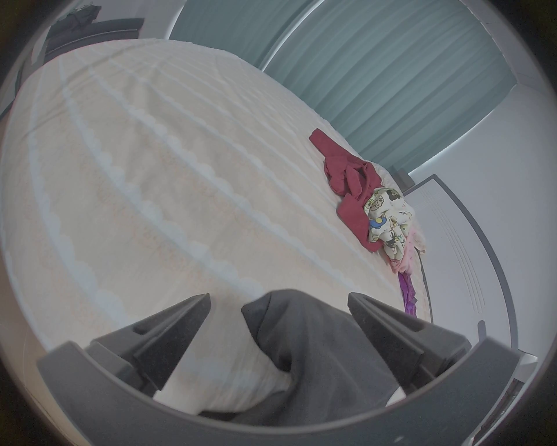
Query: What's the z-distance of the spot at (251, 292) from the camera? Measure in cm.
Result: 12.9 cm.
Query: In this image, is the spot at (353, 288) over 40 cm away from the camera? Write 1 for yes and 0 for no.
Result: 0
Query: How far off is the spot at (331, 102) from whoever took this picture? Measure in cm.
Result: 109.9 cm.
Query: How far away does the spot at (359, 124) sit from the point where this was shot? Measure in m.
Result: 1.147 m.
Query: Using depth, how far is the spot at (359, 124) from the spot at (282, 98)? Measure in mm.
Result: 988 mm.
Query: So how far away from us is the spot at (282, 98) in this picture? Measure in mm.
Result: 584 mm.
